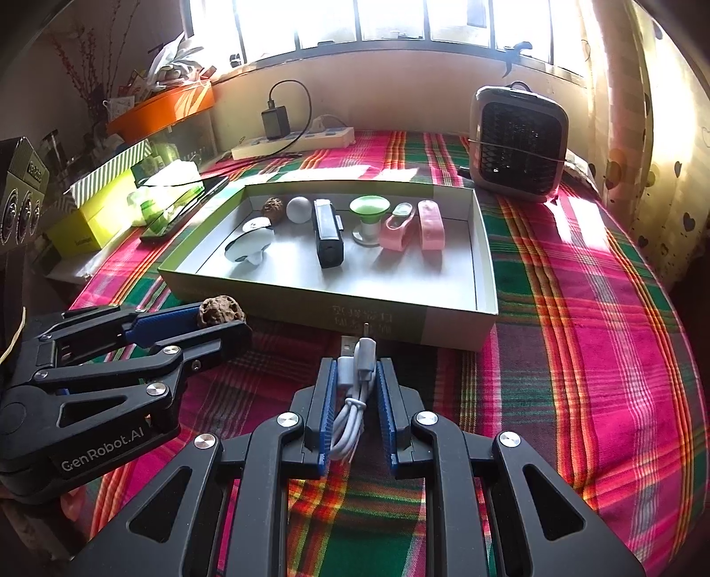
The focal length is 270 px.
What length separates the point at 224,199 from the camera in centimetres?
34.2

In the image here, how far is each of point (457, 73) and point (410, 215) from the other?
448 millimetres

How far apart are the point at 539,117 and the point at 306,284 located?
0.965ft

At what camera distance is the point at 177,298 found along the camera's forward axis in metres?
0.203

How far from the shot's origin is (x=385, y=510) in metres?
0.097

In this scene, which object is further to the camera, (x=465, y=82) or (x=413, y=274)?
(x=465, y=82)

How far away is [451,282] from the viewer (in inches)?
7.46

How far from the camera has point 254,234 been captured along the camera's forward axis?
0.201 m

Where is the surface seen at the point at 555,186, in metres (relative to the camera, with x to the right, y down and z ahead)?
(0.235, -0.129, 0.232)

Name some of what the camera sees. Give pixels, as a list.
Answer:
- coiled white USB cable (355, 391)

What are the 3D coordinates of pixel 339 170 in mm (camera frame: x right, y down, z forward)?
(-19, -178, 353)

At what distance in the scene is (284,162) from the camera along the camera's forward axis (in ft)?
1.387

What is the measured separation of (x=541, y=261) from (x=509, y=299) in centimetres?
6.7

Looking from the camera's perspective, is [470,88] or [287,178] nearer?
[287,178]

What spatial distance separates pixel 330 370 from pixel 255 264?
0.485ft

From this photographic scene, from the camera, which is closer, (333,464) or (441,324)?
(333,464)

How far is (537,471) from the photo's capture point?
0.050 metres

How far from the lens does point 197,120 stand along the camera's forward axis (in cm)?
47.4
